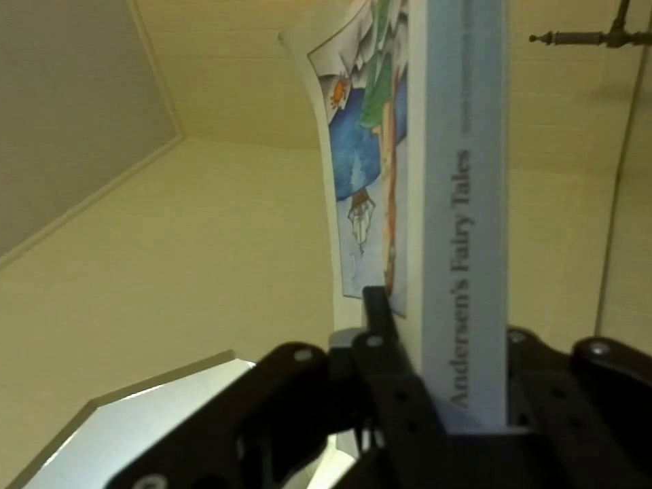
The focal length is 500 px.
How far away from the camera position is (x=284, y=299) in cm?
105.9

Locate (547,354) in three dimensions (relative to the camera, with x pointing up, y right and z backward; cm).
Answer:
(-2.7, 5.5, -12.3)

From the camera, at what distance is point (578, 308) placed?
0.91 metres

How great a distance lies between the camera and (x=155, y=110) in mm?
1645

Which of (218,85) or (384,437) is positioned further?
(218,85)

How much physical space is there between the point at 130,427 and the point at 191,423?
910mm

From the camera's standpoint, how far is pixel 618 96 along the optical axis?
3.628 feet

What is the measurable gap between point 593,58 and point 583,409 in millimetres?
1201

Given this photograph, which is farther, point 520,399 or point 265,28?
point 265,28

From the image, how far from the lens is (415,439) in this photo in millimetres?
83

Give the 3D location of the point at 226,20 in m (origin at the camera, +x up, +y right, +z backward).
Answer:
(0.618, -0.273, -1.380)

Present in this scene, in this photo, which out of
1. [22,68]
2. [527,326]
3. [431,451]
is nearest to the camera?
[431,451]

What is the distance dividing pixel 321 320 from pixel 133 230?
2.150 ft

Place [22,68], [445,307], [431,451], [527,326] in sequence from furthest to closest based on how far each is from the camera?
[22,68], [527,326], [445,307], [431,451]

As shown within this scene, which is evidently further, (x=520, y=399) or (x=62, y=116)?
(x=62, y=116)

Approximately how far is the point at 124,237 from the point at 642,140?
1300 millimetres

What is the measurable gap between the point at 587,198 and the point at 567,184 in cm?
7.1

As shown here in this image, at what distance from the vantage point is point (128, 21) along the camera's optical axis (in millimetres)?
1481

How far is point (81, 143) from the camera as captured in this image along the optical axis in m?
1.45

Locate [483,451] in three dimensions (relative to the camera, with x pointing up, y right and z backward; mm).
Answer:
(-37, 28, -88)

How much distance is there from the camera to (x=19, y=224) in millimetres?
1343

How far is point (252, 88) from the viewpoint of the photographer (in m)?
1.50

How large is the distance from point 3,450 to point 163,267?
485mm
